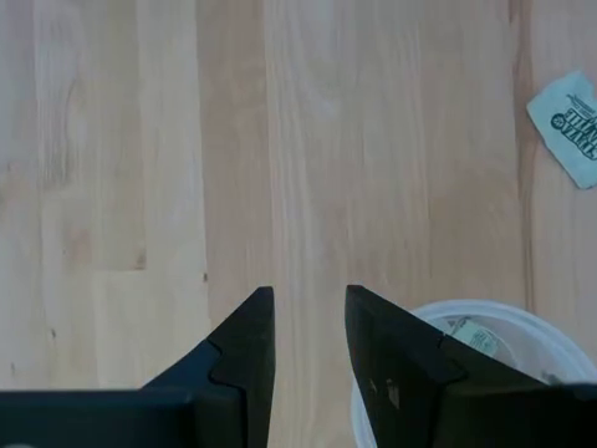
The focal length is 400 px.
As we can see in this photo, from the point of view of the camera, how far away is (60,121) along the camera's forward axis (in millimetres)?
298

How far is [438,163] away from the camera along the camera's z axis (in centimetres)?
23.6

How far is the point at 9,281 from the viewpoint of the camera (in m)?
0.305

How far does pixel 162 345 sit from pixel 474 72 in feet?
0.855

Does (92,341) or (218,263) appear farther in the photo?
(92,341)

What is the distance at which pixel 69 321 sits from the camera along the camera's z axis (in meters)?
0.291

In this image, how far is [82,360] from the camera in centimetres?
28.8

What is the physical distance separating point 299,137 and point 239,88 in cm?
5.3

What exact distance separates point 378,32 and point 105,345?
281 mm

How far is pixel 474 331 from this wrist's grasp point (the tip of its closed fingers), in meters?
0.148

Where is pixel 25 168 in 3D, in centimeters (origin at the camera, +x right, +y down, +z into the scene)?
(-21.8, -4.4, 30.5)

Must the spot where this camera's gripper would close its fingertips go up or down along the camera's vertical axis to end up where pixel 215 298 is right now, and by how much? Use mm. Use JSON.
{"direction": "down", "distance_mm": 29}

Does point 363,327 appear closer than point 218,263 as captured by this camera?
Yes

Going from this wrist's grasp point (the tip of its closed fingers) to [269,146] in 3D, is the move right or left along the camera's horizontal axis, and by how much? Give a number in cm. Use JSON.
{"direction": "left", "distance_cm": 2.1}

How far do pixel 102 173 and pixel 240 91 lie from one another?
120 millimetres

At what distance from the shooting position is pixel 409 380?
69 millimetres

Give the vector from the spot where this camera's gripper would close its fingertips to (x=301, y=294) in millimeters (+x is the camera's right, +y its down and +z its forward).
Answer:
(-1, 24, 142)

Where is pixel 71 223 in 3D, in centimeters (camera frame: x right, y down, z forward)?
(-17.3, 0.0, 29.3)

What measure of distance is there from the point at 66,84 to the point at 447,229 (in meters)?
0.292

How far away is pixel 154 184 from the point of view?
0.912 ft

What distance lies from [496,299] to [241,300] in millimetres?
150

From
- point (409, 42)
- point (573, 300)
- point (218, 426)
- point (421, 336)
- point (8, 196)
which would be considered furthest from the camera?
point (8, 196)

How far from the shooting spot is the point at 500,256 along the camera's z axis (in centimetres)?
22.8

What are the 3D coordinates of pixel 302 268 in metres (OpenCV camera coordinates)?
(0.002, 0.028, 0.253)

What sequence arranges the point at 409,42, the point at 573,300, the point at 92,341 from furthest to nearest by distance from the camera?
the point at 92,341
the point at 409,42
the point at 573,300

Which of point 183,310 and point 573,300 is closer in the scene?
point 573,300

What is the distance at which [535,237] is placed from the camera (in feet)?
0.737
